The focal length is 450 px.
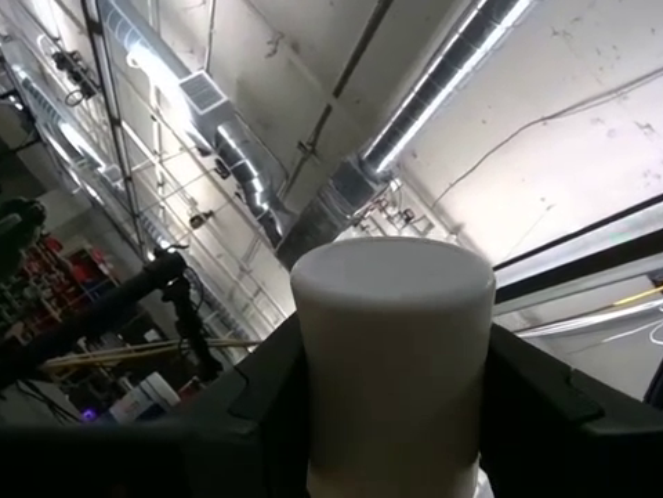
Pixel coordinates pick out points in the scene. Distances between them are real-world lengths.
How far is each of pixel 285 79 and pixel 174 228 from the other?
346.1 centimetres

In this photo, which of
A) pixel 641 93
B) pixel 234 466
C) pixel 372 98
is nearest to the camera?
pixel 234 466

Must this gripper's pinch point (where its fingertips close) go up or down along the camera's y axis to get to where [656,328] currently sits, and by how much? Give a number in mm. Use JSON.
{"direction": "down", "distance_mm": 401}

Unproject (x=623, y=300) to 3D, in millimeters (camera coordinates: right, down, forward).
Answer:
(1555, 276, 2308)

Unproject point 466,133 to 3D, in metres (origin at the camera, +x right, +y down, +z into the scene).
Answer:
(0.768, -0.657, 2.528)

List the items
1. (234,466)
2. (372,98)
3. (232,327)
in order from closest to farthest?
(234,466) < (372,98) < (232,327)

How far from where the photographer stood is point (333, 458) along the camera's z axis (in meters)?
0.087

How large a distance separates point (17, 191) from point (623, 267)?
5779 mm

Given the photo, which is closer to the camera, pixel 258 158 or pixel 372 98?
pixel 372 98

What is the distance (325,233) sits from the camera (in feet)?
11.687

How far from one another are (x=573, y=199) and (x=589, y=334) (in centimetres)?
94.0

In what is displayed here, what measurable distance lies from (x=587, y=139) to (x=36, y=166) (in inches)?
221.54

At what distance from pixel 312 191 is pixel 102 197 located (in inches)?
123.19

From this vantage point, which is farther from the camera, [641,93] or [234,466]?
[641,93]

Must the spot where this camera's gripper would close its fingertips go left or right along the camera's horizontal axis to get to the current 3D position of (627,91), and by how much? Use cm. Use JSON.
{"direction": "right", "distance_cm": 121.4}

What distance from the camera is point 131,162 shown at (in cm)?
556.4

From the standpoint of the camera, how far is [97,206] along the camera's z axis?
5.618 m

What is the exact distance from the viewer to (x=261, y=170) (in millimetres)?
3920

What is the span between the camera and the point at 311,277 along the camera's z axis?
0.280ft

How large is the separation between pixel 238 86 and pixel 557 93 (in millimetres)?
2546

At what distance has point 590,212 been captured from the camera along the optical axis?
2273 mm

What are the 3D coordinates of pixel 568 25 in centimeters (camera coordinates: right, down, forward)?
(97.4, -91.8, 179.9)

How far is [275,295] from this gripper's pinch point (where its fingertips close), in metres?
5.627

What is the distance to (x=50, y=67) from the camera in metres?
4.981

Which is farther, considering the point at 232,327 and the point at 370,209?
the point at 232,327

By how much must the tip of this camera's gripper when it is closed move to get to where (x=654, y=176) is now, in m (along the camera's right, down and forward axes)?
(1.426, -0.344, 1.824)

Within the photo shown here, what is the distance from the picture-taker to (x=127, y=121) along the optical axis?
16.854 feet
